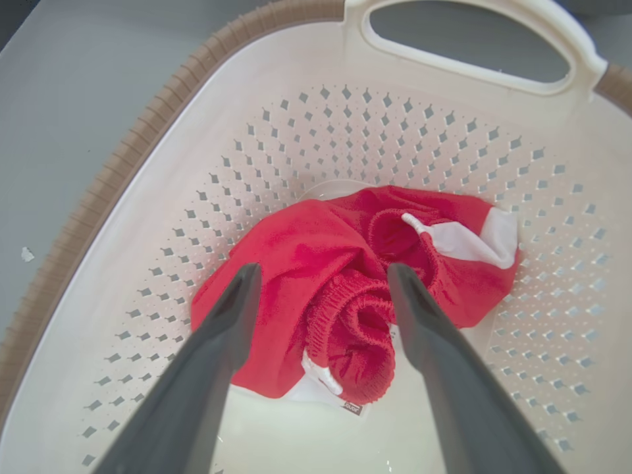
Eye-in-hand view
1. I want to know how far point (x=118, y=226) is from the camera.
0.150 metres
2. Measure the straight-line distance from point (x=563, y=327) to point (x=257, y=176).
0.195 metres
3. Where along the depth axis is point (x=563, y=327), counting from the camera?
0.155 metres
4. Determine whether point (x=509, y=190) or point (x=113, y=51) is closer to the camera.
point (x=509, y=190)
